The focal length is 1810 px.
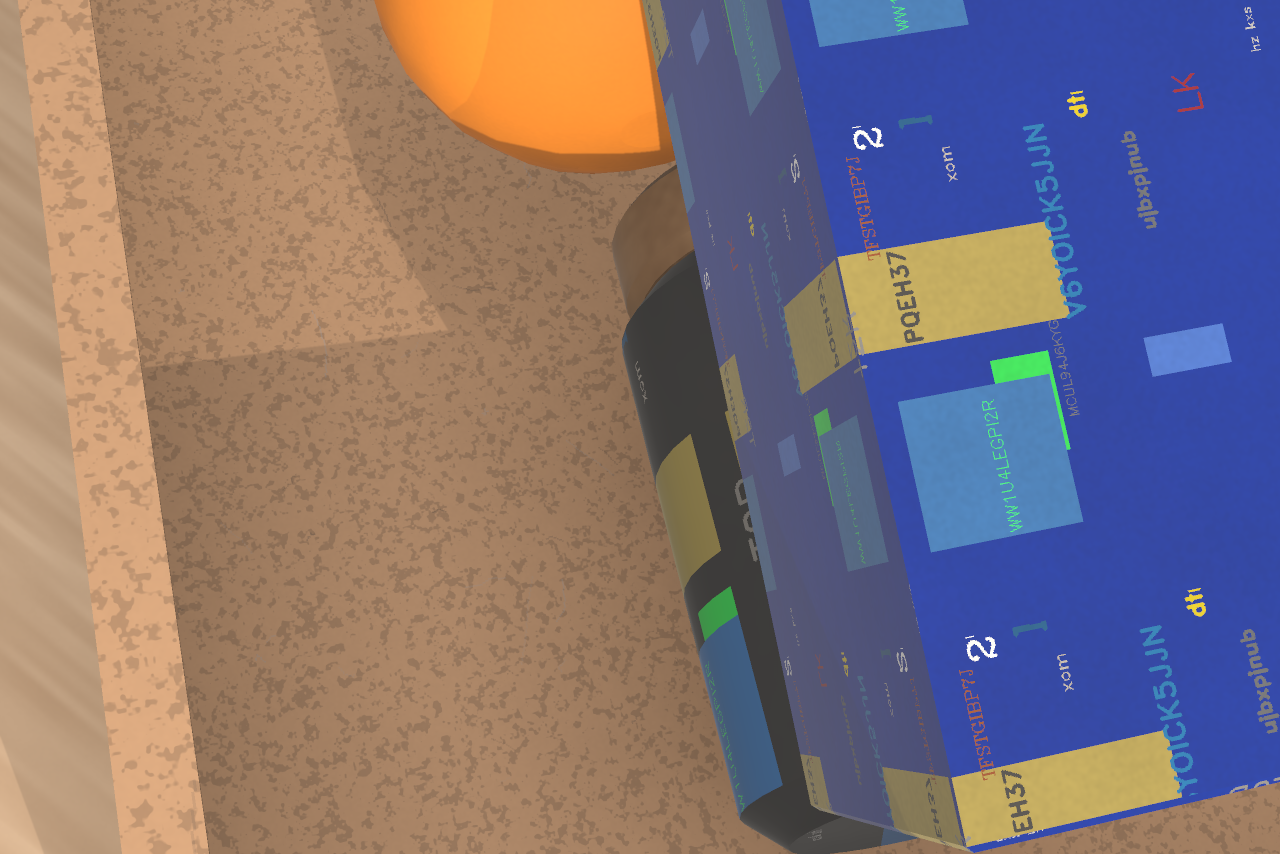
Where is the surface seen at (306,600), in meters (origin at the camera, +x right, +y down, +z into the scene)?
(-0.054, 0.028, 0.295)

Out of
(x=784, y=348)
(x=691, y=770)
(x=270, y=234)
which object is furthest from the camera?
(x=270, y=234)

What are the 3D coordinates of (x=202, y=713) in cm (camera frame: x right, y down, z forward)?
(-6.9, 4.5, 28.4)

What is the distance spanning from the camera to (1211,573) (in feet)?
0.58

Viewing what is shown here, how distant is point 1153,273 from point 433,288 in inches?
6.64

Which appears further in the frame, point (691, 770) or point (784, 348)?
point (691, 770)

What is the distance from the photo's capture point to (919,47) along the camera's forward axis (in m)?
0.18

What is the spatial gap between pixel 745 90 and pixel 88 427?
78mm

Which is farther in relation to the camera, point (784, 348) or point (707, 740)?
point (707, 740)

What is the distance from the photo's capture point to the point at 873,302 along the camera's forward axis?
17.5 cm

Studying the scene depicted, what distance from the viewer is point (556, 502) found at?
1.018 ft

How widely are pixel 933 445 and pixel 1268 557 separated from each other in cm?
3.5

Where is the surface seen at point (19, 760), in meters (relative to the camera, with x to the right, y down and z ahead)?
(-0.096, 0.052, 0.279)

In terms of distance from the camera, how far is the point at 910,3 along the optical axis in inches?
7.09

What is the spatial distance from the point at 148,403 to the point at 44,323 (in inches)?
0.96

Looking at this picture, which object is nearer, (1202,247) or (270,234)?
(1202,247)

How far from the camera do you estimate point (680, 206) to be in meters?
0.28

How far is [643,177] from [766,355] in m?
0.14

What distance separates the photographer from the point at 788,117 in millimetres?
183

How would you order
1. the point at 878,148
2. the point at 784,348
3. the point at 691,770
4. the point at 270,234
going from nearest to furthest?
the point at 878,148 < the point at 784,348 < the point at 691,770 < the point at 270,234

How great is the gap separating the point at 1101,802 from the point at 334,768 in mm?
147

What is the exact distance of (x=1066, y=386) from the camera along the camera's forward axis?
17.7 centimetres

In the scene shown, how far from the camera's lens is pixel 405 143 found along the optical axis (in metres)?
0.34
